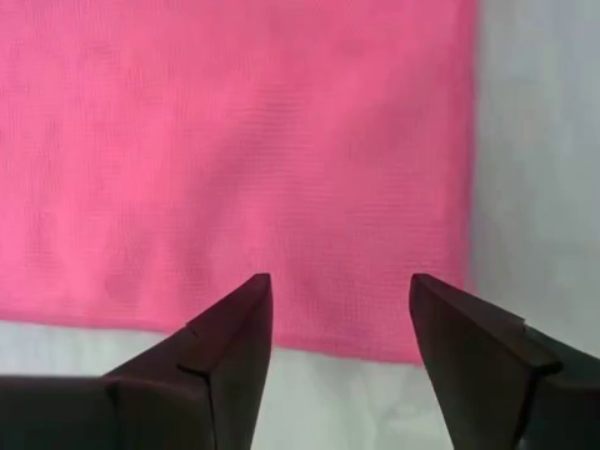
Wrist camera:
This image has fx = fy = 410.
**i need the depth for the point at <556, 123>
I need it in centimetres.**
Its depth is about 13.1 centimetres.

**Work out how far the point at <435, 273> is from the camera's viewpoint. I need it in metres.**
About 0.143 metres from the camera.

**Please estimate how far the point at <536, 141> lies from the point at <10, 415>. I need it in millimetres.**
Around 149 millimetres, point to point.

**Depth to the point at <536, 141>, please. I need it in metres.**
0.133 metres or so.

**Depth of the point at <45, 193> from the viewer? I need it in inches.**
Roughly 7.4 inches.

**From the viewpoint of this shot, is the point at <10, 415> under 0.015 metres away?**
No

